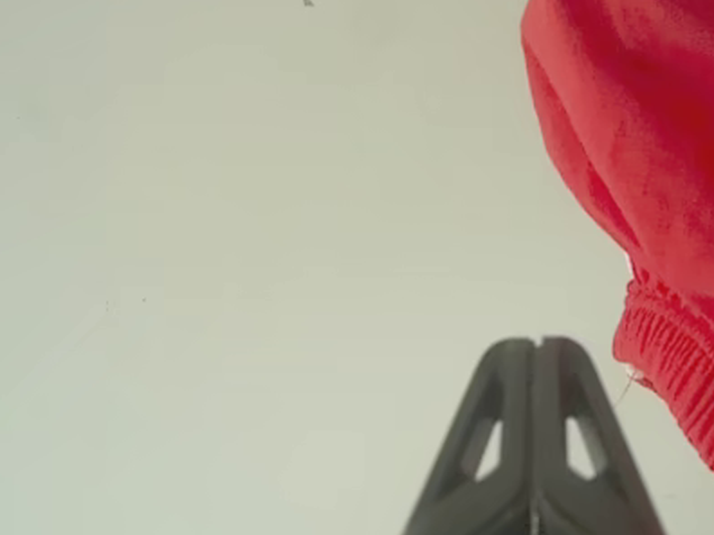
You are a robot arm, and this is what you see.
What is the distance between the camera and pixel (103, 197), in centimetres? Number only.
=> 59.8
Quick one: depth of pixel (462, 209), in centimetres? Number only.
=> 56.7
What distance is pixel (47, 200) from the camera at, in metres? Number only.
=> 0.606
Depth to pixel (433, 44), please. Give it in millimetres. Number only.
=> 544
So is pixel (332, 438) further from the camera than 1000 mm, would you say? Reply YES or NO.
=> NO
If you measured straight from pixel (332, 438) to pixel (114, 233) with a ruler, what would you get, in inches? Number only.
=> 7.6
